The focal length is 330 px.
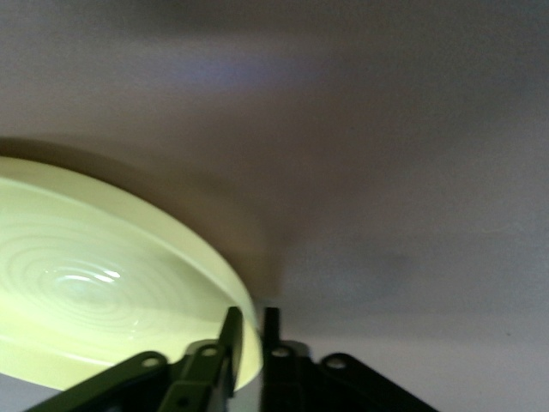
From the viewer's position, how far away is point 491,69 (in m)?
0.080

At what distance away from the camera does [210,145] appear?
10.2 cm

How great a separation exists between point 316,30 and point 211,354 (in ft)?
0.352

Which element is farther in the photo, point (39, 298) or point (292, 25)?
point (39, 298)

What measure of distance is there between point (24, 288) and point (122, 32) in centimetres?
14.0

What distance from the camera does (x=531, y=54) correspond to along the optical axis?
0.253 ft

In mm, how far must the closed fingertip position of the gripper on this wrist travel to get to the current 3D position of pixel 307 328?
27

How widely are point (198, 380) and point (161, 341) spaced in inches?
3.71

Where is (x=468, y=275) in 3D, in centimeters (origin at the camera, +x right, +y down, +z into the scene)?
(7.6, 2.7, 13.1)

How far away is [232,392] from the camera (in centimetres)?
13.6

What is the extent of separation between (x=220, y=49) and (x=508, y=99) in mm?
75

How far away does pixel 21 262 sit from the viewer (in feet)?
0.472

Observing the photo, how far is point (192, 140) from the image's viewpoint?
0.333ft

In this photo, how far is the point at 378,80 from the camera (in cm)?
8.4

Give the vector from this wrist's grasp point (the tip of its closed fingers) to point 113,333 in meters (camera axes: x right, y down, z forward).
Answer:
(-0.079, 0.010, 0.017)

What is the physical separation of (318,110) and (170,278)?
95mm

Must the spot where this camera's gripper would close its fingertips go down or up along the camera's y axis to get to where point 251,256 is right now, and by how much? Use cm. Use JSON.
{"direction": "up", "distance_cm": 4.0}

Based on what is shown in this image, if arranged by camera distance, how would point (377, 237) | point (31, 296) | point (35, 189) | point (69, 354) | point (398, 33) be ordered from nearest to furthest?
point (398, 33), point (35, 189), point (377, 237), point (31, 296), point (69, 354)

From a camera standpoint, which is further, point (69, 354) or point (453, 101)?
point (69, 354)

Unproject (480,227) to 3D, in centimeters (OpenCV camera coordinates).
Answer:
(7.1, 0.7, 11.4)

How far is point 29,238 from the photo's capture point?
5.19 inches

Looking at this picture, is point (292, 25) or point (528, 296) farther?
point (528, 296)

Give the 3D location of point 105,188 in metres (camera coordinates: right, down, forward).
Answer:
(-0.058, -0.006, 0.112)

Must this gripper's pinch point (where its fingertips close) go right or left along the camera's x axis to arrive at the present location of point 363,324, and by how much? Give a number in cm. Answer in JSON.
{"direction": "right", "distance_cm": 5.3}

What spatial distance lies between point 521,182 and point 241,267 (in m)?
0.104

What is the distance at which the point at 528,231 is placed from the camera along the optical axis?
0.371ft

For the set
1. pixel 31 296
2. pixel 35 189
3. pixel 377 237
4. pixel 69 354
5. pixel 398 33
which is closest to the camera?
pixel 398 33
